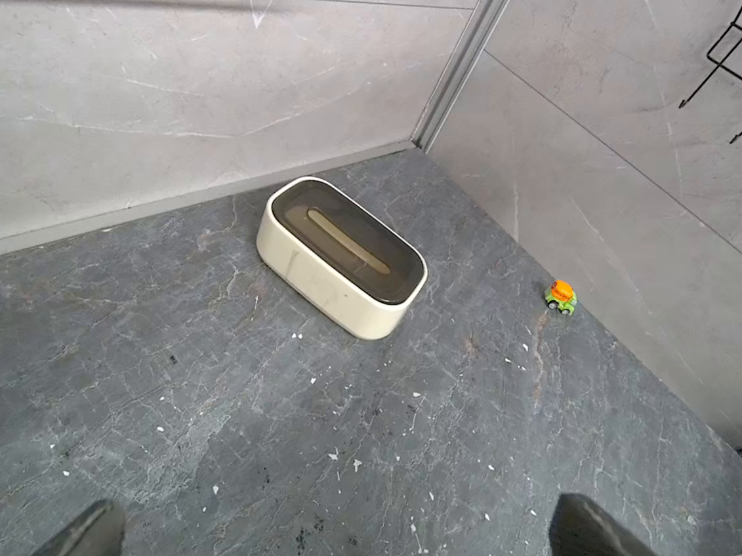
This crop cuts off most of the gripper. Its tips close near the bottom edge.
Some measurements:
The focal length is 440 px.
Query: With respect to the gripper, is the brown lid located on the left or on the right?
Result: left
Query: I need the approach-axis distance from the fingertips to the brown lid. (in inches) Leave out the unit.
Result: 17.3
